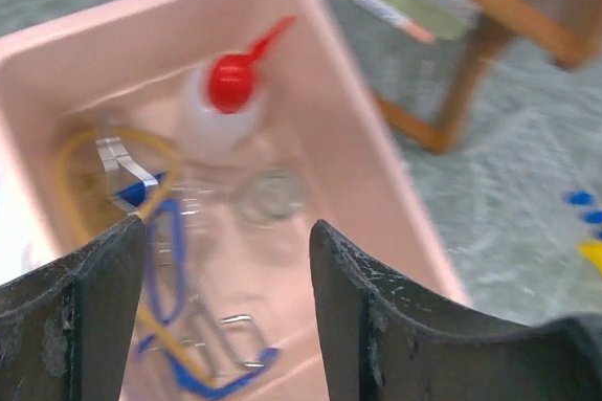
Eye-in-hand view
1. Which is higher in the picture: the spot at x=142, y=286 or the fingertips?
the fingertips
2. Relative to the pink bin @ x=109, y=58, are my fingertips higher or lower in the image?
lower
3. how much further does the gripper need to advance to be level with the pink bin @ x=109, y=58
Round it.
about 16 cm
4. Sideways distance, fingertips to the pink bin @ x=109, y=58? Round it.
left: 9 cm
